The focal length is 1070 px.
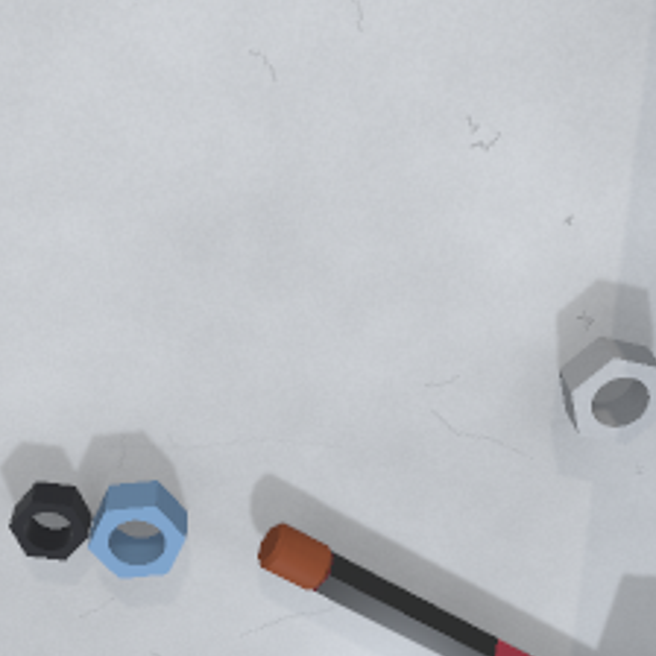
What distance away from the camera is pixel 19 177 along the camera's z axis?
0.171 meters

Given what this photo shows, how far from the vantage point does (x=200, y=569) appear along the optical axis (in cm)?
21.0

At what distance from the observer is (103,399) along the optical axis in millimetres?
191

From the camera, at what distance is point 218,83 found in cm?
16.7

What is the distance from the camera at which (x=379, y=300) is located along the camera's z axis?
186 mm

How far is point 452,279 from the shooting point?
0.610 ft
